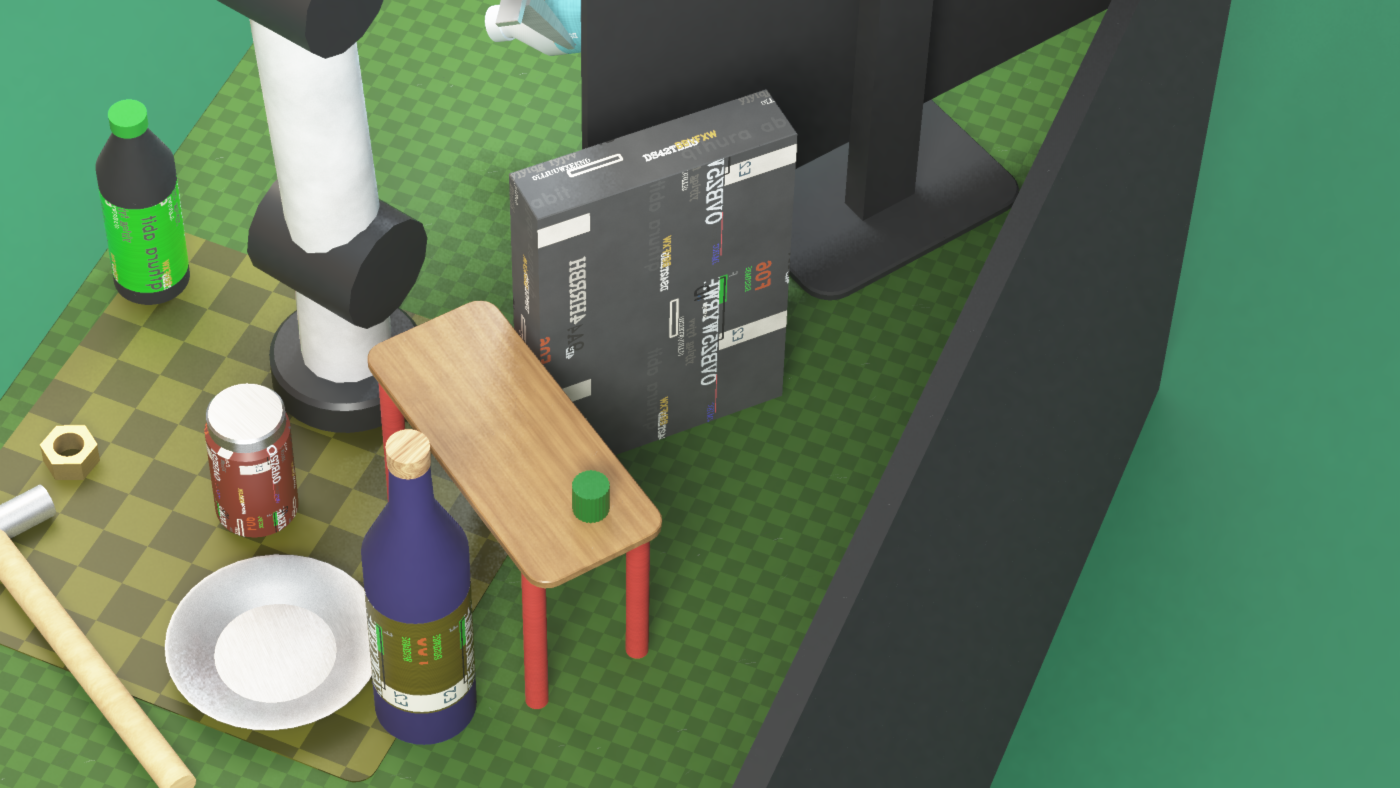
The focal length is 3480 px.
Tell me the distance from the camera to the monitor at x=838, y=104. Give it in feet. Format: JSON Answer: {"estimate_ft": 9.3}
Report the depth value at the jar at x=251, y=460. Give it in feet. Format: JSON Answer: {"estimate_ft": 8.6}
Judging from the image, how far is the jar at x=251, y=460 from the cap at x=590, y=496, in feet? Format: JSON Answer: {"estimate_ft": 1.0}
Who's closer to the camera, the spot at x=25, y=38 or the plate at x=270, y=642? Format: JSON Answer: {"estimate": "plate at x=270, y=642"}
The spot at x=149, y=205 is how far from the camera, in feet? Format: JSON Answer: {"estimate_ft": 9.1}
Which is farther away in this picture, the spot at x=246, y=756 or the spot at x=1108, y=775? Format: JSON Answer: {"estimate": "spot at x=1108, y=775"}
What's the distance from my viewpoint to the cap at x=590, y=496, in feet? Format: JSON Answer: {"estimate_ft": 8.1}
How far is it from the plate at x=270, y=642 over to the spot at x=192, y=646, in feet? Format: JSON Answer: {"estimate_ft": 0.2}
